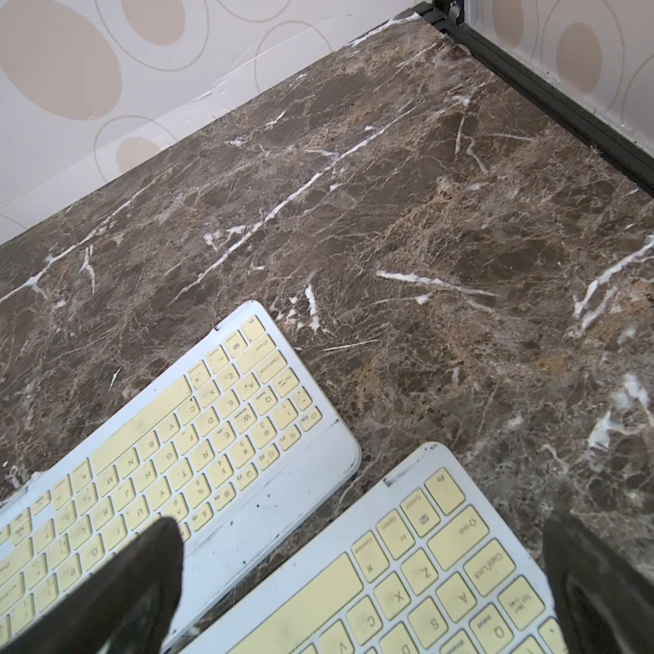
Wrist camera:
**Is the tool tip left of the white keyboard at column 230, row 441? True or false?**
False

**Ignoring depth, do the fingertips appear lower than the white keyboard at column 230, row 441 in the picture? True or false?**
True

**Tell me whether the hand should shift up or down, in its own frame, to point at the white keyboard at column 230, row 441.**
Down

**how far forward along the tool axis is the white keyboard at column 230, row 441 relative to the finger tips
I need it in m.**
0.117 meters

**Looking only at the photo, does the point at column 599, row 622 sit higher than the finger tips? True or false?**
False

